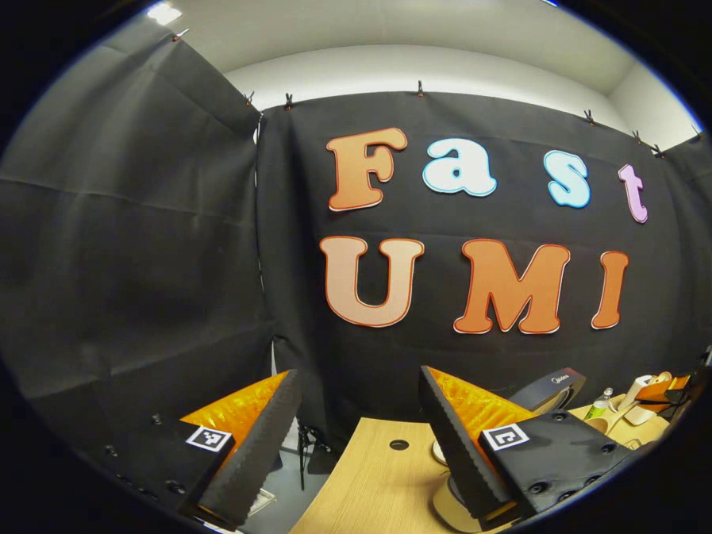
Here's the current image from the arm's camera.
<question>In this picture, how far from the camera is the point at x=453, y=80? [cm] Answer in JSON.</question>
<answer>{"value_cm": 73.7}</answer>
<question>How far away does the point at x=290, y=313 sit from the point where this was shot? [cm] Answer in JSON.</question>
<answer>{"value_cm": 92.3}</answer>
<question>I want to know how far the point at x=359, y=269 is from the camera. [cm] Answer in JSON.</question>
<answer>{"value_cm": 83.4}</answer>
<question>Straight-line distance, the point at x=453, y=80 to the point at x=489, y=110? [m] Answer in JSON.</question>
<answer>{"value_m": 0.249}</answer>
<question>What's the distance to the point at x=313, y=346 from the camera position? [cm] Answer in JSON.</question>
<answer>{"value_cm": 94.7}</answer>
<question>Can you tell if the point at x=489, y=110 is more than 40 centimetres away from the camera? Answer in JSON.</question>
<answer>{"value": true}</answer>
